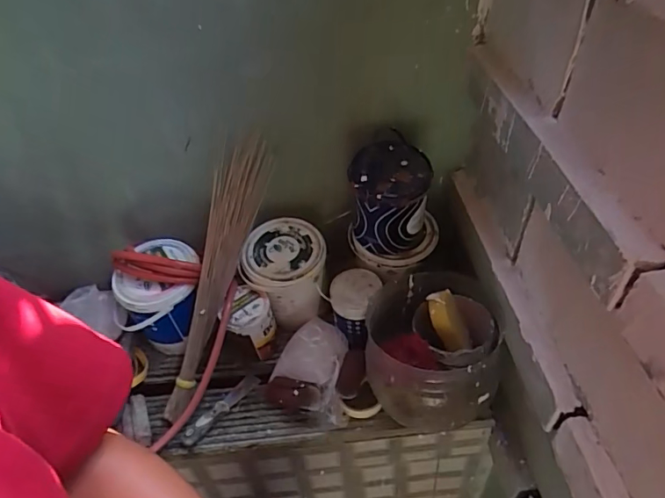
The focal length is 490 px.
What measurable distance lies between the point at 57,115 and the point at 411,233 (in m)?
0.74

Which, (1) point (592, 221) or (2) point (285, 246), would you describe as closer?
(1) point (592, 221)

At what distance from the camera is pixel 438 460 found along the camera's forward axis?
3.440ft

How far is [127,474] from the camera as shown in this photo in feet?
1.11

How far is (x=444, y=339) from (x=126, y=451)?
64.7cm

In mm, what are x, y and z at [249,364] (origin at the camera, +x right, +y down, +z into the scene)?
(-183, 252, 1066)

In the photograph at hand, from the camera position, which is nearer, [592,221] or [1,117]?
[592,221]

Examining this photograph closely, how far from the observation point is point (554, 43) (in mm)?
658

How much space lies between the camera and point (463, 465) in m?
1.06

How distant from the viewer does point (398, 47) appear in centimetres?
100.0

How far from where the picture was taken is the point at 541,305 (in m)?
0.80

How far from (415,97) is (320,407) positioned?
708 mm

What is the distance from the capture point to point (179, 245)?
3.432 ft

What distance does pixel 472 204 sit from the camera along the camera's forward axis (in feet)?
3.32

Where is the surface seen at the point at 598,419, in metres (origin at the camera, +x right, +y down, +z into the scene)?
(0.350, 0.225, 0.655)

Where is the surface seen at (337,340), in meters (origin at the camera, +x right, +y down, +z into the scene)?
(0.010, 0.188, 1.006)

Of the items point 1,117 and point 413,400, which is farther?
point 1,117

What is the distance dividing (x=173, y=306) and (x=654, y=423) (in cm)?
80.2

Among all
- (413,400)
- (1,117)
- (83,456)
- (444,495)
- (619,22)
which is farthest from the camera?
(444,495)

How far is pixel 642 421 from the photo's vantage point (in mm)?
619

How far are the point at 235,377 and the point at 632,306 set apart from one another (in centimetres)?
78.9

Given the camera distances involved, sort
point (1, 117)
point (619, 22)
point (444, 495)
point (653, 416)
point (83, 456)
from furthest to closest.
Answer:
point (444, 495) > point (1, 117) > point (653, 416) > point (619, 22) > point (83, 456)

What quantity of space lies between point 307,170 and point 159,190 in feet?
1.04
